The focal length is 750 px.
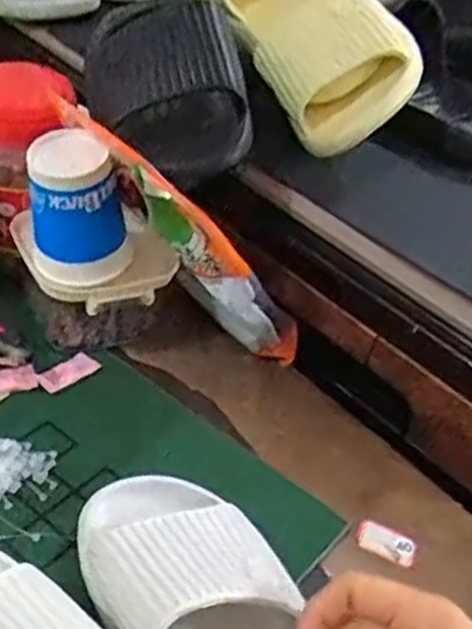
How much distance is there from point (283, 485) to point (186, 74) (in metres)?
0.291

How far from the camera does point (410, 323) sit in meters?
0.536

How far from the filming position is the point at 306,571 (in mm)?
462

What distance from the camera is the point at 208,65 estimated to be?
0.546 m

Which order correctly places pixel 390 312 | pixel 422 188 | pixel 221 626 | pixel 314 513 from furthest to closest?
pixel 422 188 → pixel 390 312 → pixel 314 513 → pixel 221 626

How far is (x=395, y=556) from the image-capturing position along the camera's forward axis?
1.554 feet

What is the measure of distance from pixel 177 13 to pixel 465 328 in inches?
11.55

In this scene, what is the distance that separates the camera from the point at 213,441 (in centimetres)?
51.7

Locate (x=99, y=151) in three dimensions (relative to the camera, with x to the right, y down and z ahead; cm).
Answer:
(-8.6, -10.0, 48.0)

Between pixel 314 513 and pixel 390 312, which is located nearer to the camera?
pixel 314 513

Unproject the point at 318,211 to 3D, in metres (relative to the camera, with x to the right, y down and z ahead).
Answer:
(0.059, -0.073, 0.573)

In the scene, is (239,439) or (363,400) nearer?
(239,439)

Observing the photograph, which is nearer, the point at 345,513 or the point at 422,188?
the point at 345,513

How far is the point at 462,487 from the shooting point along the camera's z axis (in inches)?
21.70

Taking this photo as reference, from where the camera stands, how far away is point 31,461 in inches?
17.60

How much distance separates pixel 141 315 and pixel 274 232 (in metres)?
0.122

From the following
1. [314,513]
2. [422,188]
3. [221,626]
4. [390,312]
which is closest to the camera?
[221,626]

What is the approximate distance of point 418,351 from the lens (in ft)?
1.769

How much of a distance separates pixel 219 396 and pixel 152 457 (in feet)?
0.276

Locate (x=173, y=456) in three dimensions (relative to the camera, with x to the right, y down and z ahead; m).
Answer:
(-0.043, 0.096, 0.499)

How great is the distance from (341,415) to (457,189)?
9.62 inches

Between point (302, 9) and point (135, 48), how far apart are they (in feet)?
0.638

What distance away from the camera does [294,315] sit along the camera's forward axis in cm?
61.7
